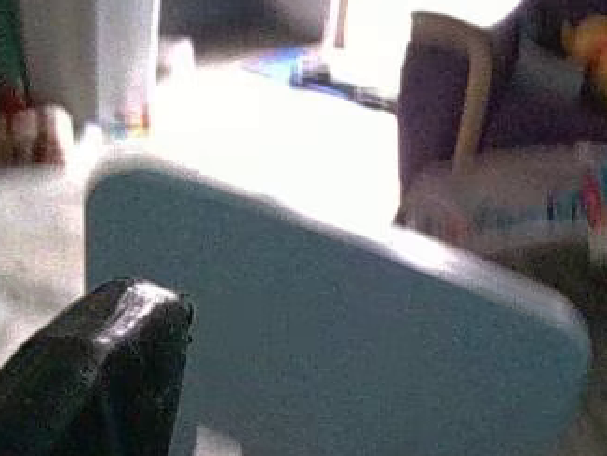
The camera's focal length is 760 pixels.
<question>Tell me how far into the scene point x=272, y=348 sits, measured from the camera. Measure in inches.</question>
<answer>About 18 in.</answer>
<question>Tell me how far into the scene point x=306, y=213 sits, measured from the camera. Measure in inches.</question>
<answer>About 18 in.</answer>
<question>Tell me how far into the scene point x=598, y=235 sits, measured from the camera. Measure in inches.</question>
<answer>About 45 in.</answer>
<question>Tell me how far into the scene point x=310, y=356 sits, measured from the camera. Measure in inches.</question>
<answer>About 18 in.</answer>
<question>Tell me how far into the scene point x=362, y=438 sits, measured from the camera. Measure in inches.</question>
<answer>About 18 in.</answer>
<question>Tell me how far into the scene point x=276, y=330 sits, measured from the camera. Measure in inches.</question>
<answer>About 18 in.</answer>
